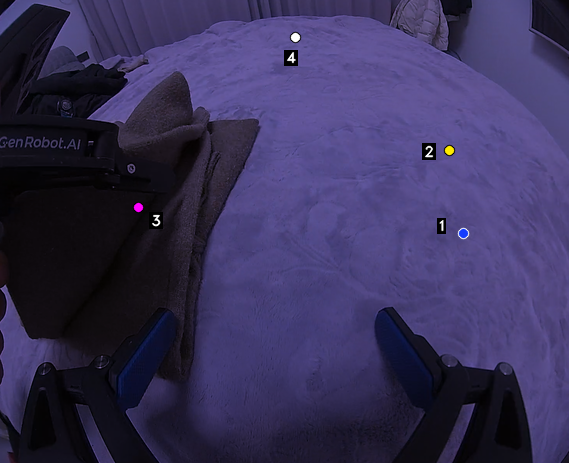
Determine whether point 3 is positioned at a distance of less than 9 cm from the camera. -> no
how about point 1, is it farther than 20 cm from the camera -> no
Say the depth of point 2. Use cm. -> 19 cm
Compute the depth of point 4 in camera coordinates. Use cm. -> 49 cm
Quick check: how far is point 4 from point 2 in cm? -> 55 cm
